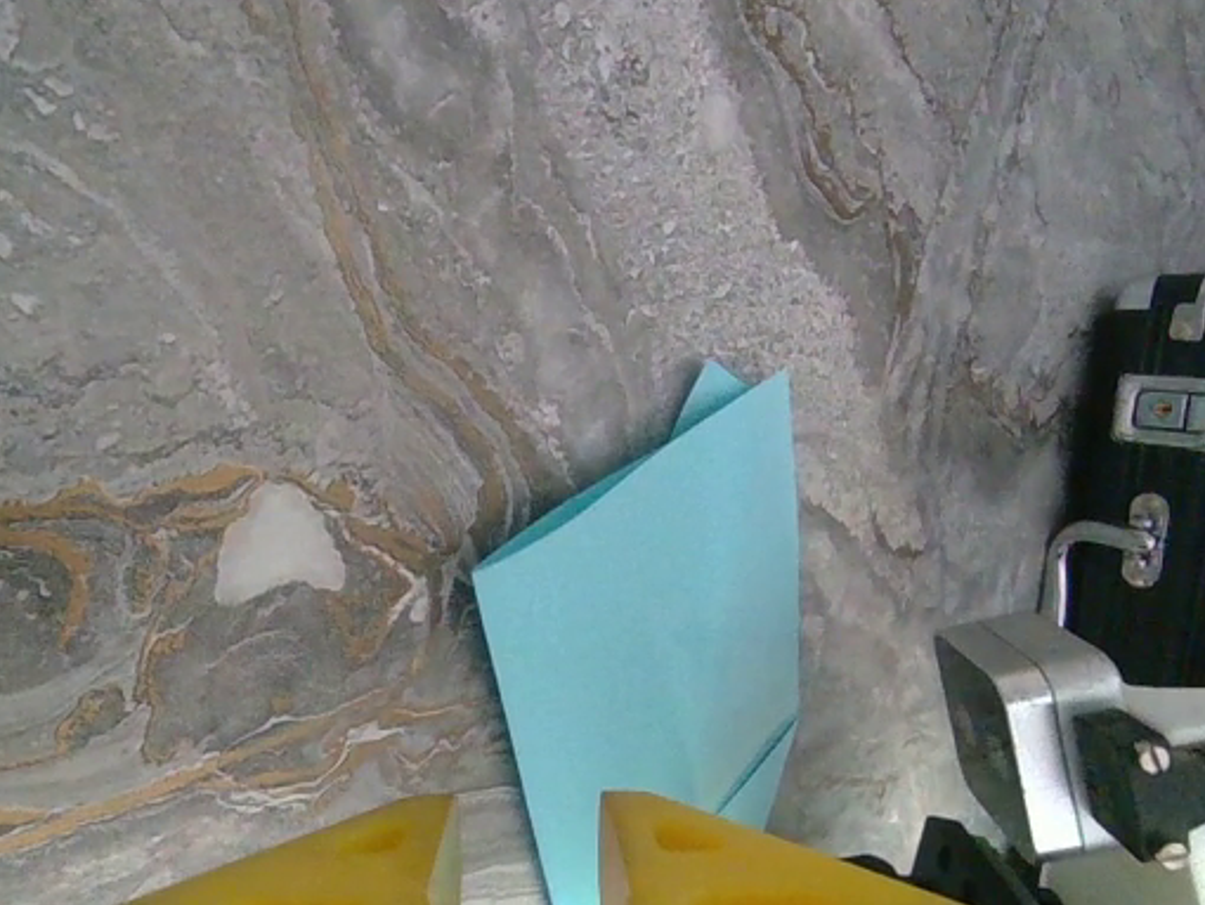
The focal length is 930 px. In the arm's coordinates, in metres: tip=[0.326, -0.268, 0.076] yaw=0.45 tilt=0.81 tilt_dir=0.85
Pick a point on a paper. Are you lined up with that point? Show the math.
Paper: at (639, 613)
Spot straight below the gripper: (241, 688)
Gap right in the picture ≈ 0.087 m
Gap up in the picture ≈ -0.006 m (as if seen from straight overhead; perspective puts the point's pixel above the landing spot)
Picture right, in the arm's axes = (cos(yaw), sin(yaw)) = (cos(0.45), sin(0.45)) = (0.900, 0.435)
Picture up, in the arm's axes = (-sin(yaw), cos(yaw)) = (-0.435, 0.900)
Move = gap right × picture right + gap up × picture up = 0.087 × (0.900, 0.435) + (-0.006) × (-0.435, 0.900) = (0.081, 0.032) m
Target = tip + move = (0.326, -0.268) + (0.081, 0.032) = (0.407, -0.236) m
Distance to move = √(0.081² + 0.032²) = 0.087 m
Lined up (within 0.02 m)? 0.087 ≥ 0.02, so no
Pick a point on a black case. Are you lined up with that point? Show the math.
Black case: at (1180, 629)
Spot straight below the gripper: (241, 688)
Gap right in the picture ≈ 0.350 m
Gap up in the picture ≈ -0.056 m (as if seen from straight overhead; perspective puts the point's pixel above the landing spot)
Picture right, in the arm's axes = (cos(yaw), sin(yaw)) = (cos(0.45), sin(0.45)) = (0.900, 0.435)
Picture up, in the arm's axes = (-sin(yaw), cos(yaw)) = (-0.435, 0.900)
Move = gap right × picture right + gap up × picture up = 0.350 × (0.900, 0.435) + (-0.056) × (-0.435, 0.900) = (0.339, 0.102) m
Target = tip + move = (0.326, -0.268) + (0.339, 0.102) = (0.665, -0.166) m
Distance to move = √(0.339² + 0.102²) = 0.354 m
Lined up (within 0.02 m)? 0.354 ≥ 0.02, so no
